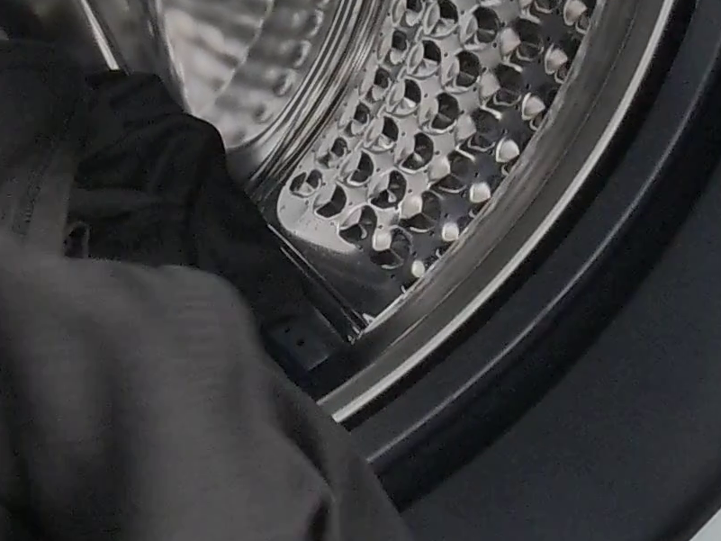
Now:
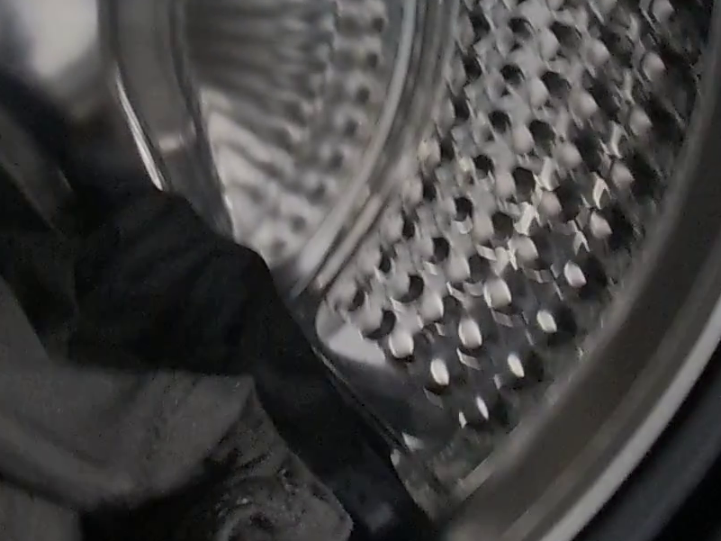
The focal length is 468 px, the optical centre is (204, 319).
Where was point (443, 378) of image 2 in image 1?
[384, 246]
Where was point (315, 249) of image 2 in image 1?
[274, 136]
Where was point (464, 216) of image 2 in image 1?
[412, 99]
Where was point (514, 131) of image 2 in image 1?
[460, 19]
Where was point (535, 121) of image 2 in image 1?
[479, 9]
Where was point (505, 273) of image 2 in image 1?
[447, 150]
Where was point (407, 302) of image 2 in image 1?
[357, 181]
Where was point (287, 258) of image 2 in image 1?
[246, 144]
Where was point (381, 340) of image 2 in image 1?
[331, 216]
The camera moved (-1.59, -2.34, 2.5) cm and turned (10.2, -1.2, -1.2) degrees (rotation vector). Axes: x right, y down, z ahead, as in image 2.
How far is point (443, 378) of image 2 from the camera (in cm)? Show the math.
Same point in image 1: (384, 246)
Lens distortion: too large to triangulate
Depth: about 23.3 cm
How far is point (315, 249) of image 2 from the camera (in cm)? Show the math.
Same point in image 1: (274, 136)
Lens distortion: too large to triangulate
Depth: about 32.4 cm
